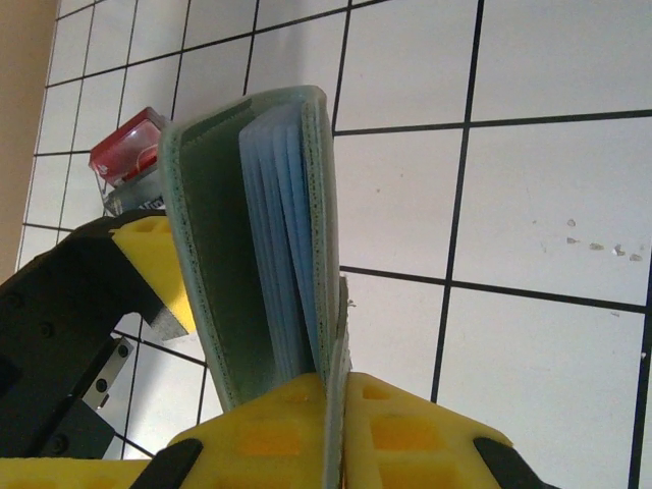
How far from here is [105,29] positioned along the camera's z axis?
0.504 m

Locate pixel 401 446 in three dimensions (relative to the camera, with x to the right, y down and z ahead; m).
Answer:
(0.014, 0.036, 0.073)

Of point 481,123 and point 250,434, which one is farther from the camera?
point 481,123

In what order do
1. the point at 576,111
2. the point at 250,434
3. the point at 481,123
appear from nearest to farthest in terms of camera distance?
the point at 250,434, the point at 576,111, the point at 481,123

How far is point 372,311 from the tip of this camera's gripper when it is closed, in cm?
18.3

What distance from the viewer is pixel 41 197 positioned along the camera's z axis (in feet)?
1.802

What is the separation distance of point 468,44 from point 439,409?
0.255 m

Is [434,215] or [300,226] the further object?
[434,215]

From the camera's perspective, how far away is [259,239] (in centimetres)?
7.9

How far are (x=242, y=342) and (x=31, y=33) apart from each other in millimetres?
778

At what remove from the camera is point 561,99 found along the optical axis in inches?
8.89

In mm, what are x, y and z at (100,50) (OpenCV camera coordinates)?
(-285, -251, 504)

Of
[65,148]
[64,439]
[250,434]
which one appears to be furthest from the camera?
[65,148]

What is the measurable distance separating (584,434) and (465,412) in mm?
60

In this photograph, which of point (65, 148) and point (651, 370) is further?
point (65, 148)

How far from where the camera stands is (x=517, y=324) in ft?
0.743

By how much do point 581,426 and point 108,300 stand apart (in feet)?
0.792

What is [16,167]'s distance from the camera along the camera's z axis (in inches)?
23.81

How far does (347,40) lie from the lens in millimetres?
307

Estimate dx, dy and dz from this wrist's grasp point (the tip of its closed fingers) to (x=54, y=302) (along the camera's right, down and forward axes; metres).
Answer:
(-0.108, -0.014, 0.062)

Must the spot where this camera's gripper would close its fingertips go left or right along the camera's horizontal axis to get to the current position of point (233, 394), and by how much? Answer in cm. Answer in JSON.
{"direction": "left", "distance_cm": 2.2}

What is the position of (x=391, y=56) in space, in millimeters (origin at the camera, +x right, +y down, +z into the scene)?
(47, -137, 286)

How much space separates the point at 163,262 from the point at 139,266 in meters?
0.012

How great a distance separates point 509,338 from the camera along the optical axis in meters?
0.228

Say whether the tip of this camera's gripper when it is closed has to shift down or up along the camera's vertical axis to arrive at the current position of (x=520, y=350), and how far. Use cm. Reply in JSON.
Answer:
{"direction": "down", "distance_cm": 2.3}

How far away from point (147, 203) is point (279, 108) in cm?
29.0

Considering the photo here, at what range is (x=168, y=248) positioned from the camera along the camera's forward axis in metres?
0.163
